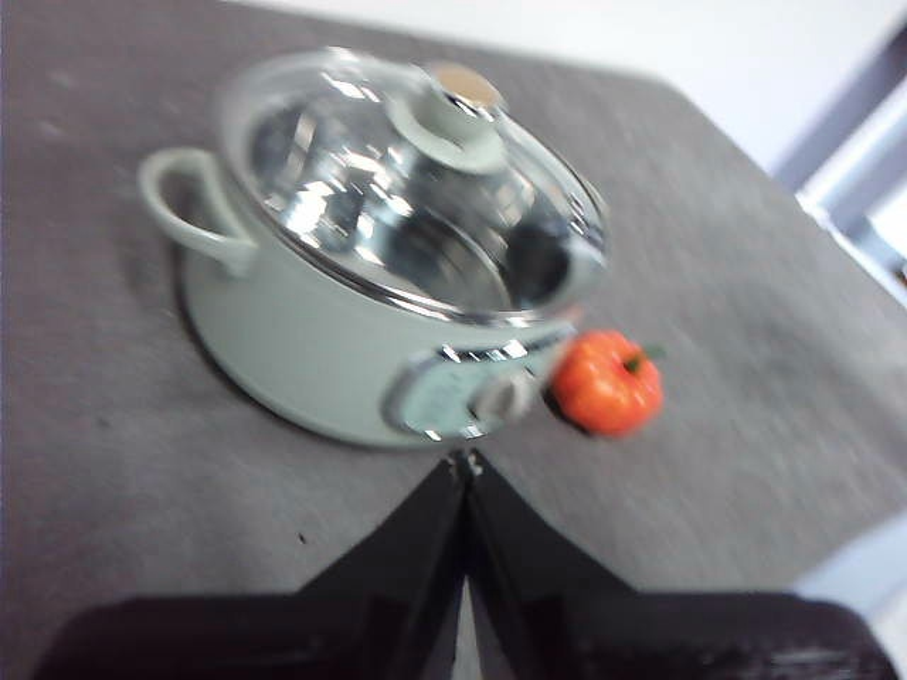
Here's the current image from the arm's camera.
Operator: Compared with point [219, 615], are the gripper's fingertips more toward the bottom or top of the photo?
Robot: Top.
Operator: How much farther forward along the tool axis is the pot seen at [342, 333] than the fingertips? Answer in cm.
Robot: Approx. 18.0 centimetres.
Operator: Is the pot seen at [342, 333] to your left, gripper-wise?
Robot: Yes.
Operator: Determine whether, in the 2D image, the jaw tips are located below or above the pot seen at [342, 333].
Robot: Below.
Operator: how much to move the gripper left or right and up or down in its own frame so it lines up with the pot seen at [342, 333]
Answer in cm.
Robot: Left 5.9 centimetres, then down 3.5 centimetres.
